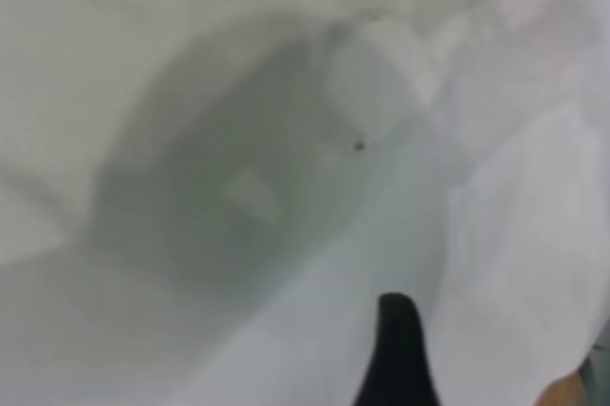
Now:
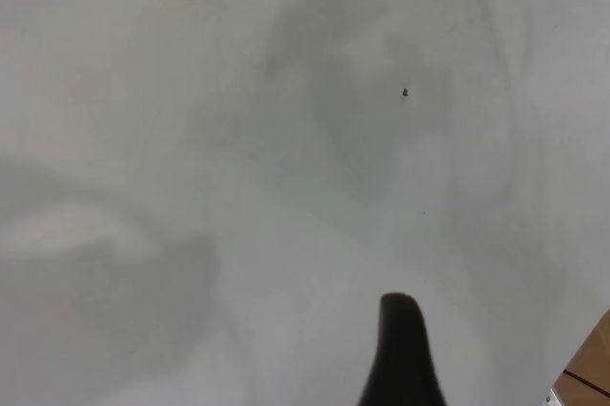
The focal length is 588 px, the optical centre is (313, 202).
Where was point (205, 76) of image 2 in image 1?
[107, 109]
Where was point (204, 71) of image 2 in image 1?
[106, 102]
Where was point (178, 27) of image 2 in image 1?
[73, 40]
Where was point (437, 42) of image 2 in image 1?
[391, 88]
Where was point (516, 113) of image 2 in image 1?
[467, 173]
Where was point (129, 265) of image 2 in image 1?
out of view
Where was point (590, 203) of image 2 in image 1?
[532, 274]
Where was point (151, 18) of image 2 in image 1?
[34, 25]
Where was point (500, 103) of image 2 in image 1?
[453, 162]
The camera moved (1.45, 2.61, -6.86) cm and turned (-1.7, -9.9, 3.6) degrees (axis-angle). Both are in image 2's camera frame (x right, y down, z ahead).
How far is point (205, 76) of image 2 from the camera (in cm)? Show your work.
In image 1: (107, 109)
Lens distortion: small
Without the rotation = (107, 109) rotated by (1.7, 9.9, -3.6) degrees = (209, 105)
Parallax in y = 105 - 76 = 29 px
Pixels from centre = 105 - 202 = -97 px
Depth = (focal length × move down - pixels from centre × move ahead) / parallax = (588 × 2.61 - (-97) × (-6.86)) / 29 = (1534.68 - 665.42) / 29 = 869.26 / 29 = 30.0 cm
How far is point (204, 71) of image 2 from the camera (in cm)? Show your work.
In image 1: (106, 102)
Lens distortion: small
Without the rotation = (106, 102) rotated by (1.7, 9.9, -3.6) degrees = (208, 98)
Parallax in y = 98 - 71 = 27 px
Pixels from centre = 98 - 202 = -104 px
Depth = (focal length × move down - pixels from centre × move ahead) / parallax = (588 × 2.61 - (-104) × (-6.86)) / 27 = (1534.68 - 713.44) / 27 = 821.24 / 27 = 30.4 cm
